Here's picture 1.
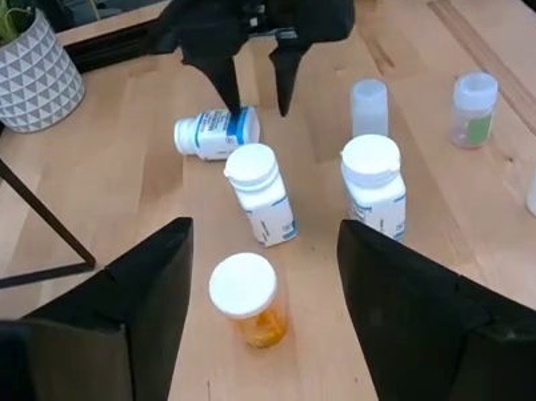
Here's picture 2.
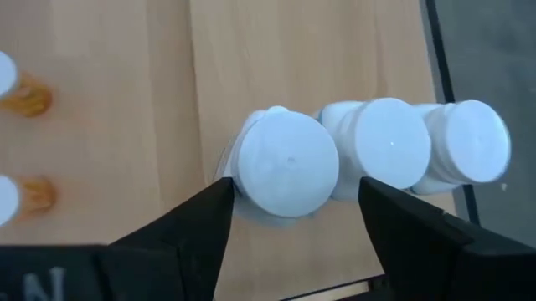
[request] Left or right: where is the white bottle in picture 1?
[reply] Right
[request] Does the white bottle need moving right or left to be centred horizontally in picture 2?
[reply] Left
